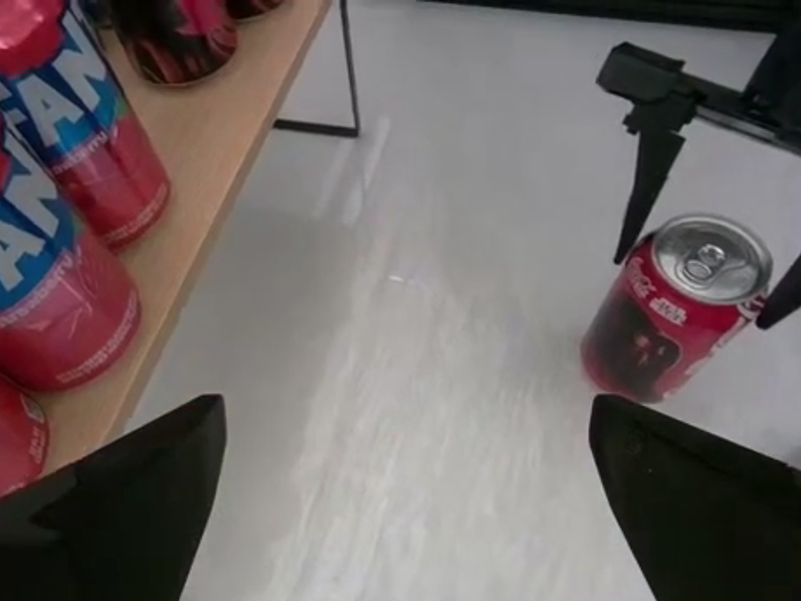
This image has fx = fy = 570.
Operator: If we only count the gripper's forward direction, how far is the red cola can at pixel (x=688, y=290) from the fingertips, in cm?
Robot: 16.0 cm
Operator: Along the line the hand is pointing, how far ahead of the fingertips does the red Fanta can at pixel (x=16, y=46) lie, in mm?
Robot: 105 mm
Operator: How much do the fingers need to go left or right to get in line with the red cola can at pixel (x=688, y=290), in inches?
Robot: 5.9 in right
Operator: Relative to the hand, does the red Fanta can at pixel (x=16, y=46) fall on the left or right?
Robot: left
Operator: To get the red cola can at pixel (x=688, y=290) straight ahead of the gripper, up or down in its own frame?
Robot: down
